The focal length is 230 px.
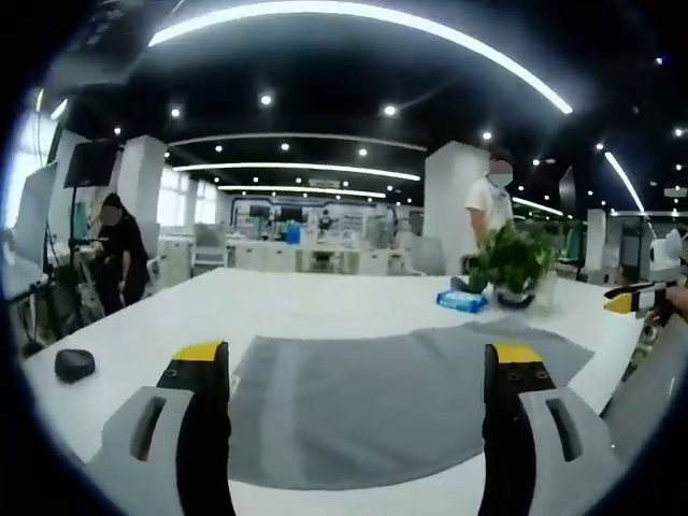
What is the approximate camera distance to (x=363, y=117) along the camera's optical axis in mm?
3203

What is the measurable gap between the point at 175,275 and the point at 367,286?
285.7 centimetres

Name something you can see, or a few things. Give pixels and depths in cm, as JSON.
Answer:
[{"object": "grey towel", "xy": [398, 403], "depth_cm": 26.1}, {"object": "white table", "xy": [323, 296], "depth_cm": 79.5}]

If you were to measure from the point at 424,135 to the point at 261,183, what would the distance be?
4.12m

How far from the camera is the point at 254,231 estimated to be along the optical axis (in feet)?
17.95

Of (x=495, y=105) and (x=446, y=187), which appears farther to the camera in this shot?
(x=446, y=187)

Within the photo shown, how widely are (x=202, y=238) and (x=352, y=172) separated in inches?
162.63

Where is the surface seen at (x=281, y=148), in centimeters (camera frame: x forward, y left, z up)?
(429.9, 151.4, 215.1)

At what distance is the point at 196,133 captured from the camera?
9.765 feet

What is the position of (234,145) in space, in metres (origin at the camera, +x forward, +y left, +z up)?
(3.829, 2.398, 2.140)

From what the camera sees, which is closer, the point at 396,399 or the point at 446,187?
the point at 396,399

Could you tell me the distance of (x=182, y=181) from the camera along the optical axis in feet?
13.69

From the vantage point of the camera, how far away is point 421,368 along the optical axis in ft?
1.17

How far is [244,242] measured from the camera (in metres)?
2.74

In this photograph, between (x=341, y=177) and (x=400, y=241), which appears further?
(x=341, y=177)

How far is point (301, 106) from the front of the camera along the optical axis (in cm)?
286.8

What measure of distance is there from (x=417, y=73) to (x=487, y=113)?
1389 millimetres

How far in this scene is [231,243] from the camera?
2592 mm
